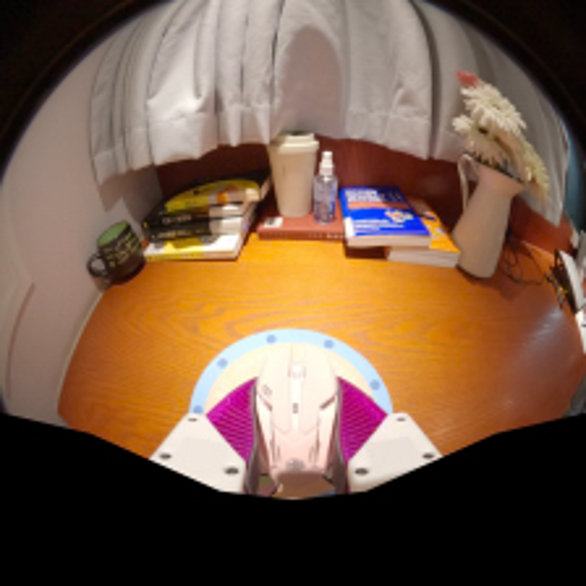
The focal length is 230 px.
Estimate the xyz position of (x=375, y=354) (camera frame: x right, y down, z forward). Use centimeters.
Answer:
(9.9, 7.5, 25.7)

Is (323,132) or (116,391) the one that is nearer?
(116,391)

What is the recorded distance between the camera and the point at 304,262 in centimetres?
37.6

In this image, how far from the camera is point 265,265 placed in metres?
0.374

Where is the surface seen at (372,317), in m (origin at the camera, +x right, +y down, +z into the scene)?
(0.106, 0.034, 0.294)

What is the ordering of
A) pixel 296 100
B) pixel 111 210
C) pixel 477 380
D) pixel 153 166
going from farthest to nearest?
1. pixel 153 166
2. pixel 111 210
3. pixel 296 100
4. pixel 477 380

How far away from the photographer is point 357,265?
367 mm

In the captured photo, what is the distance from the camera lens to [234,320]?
0.987ft

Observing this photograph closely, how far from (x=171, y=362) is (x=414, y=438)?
0.919 ft

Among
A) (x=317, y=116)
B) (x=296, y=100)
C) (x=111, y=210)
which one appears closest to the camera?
(x=296, y=100)

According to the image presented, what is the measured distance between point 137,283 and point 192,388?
25.6 cm

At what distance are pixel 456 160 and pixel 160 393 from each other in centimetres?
63.5

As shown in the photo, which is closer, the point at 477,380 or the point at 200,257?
the point at 477,380

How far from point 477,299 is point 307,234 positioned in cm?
33.7

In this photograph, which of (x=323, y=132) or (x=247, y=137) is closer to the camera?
(x=247, y=137)

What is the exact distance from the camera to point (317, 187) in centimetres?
36.0

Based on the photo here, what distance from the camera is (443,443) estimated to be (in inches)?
6.54

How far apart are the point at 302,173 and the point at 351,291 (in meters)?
0.219

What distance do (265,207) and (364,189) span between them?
0.228 m

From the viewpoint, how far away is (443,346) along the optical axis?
0.831 ft

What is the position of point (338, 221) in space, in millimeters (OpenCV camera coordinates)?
(86, -135, 416)

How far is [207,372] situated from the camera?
24.7cm

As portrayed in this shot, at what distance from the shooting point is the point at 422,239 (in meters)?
0.329
